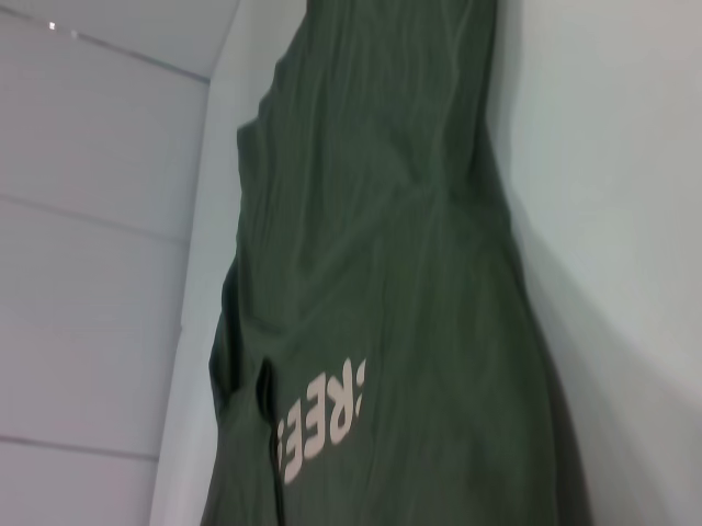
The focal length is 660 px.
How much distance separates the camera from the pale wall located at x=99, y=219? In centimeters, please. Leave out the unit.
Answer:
121
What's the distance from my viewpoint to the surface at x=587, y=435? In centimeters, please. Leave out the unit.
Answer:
26
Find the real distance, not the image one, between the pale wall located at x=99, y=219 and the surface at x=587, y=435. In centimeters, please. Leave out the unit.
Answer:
111
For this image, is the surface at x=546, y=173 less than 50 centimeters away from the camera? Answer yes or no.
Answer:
Yes
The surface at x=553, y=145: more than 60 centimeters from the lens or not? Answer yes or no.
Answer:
No
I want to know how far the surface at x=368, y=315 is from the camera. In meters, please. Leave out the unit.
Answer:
0.42
